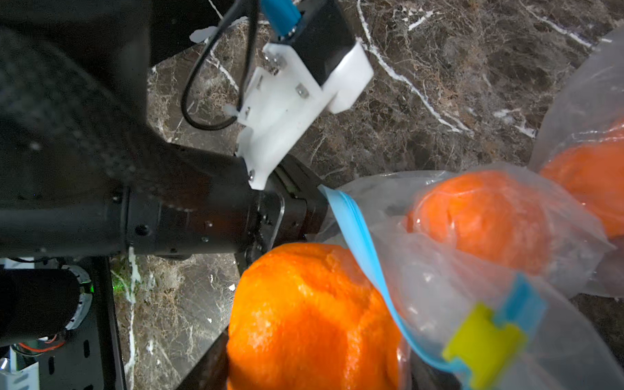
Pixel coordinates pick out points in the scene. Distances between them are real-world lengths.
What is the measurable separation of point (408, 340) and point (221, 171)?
112 mm

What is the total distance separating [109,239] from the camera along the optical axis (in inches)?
3.96

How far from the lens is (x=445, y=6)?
296 millimetres

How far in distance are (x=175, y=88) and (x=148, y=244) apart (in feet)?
0.948

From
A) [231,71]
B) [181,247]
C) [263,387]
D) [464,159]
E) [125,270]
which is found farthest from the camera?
[231,71]

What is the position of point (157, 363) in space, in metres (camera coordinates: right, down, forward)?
(-0.156, 0.159, 0.232)

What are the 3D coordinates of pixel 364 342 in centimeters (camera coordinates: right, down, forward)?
(1.8, 4.7, 7.7)

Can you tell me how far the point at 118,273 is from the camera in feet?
0.866

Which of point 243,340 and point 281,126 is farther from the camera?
point 281,126

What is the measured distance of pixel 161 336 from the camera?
0.238 m

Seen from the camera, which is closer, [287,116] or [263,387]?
[263,387]

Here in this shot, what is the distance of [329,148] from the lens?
0.876 ft

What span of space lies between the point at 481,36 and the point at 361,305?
13.51 inches

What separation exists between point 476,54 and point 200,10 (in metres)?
0.390

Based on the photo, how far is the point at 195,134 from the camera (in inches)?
11.78

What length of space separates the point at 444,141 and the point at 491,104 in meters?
0.067

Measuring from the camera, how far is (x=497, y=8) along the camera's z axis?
0.284m

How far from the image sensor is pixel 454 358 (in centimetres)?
6.9

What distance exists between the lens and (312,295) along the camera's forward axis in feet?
0.268

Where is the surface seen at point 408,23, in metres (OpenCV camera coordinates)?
(0.123, -0.203, 0.297)

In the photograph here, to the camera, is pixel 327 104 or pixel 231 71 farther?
pixel 231 71

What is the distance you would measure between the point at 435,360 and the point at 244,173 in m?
0.116

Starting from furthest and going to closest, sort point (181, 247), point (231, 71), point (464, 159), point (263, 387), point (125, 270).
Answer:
point (231, 71), point (125, 270), point (464, 159), point (181, 247), point (263, 387)
